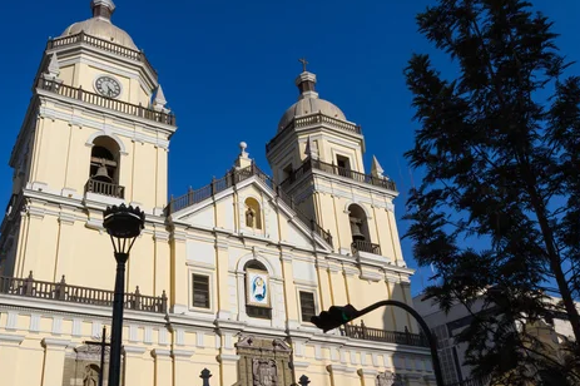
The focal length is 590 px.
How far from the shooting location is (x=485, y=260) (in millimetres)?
10478

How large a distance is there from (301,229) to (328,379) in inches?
243

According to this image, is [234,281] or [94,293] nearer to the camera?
[94,293]

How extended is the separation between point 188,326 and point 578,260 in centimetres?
1304

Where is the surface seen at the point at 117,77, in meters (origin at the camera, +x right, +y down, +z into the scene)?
(-7.13, -4.78, 23.75)

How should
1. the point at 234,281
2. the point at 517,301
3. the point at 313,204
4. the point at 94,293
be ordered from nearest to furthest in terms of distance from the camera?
the point at 517,301 < the point at 94,293 < the point at 234,281 < the point at 313,204

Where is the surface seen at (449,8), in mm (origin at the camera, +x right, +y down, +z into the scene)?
(3221, -3747, 11954)

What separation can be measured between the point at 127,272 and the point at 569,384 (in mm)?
14151

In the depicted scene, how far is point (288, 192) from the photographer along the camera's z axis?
28.7m

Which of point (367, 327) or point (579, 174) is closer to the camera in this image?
point (579, 174)

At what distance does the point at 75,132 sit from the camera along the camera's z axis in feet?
69.3

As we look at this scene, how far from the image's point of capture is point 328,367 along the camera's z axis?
877 inches

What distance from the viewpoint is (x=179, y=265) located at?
2081cm

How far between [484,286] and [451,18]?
17.6 feet

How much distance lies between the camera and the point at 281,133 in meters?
31.0

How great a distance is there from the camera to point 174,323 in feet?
63.8

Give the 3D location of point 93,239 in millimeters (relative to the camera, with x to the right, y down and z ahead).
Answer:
(-6678, 1598, 19672)

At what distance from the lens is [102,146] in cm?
2246

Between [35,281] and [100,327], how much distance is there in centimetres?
243

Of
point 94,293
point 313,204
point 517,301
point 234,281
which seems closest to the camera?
point 517,301

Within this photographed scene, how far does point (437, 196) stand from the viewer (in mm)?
11367

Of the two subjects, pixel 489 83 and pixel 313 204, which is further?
pixel 313 204

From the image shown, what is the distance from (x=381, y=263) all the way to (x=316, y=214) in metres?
3.68
